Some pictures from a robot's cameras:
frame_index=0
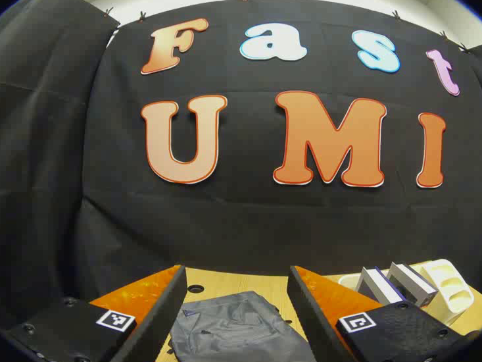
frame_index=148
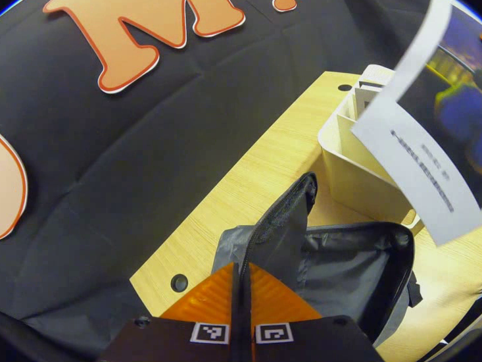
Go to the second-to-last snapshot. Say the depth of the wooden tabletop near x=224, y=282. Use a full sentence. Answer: The estimated depth of the wooden tabletop near x=224, y=282 from the camera is 26.6 inches.
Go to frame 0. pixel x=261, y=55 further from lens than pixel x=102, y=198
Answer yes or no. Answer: no
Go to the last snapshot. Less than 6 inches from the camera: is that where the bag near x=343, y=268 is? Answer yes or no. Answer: no
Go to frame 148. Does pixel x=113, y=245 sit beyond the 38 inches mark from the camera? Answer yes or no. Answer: no
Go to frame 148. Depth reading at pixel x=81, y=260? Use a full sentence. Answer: Pixel x=81, y=260 has a depth from the camera of 13.9 inches.
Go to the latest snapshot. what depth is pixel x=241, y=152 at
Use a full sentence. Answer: The estimated depth of pixel x=241, y=152 from the camera is 24.6 inches.
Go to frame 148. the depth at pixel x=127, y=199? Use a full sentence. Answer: The range from the camera to pixel x=127, y=199 is 15.6 inches.
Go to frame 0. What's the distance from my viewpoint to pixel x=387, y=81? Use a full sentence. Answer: Along the camera's viewing axis, pixel x=387, y=81 is 22.7 inches out.
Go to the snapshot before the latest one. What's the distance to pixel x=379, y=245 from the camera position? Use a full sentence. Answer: The depth of pixel x=379, y=245 is 25.4 inches.
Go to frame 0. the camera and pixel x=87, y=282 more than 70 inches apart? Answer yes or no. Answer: no
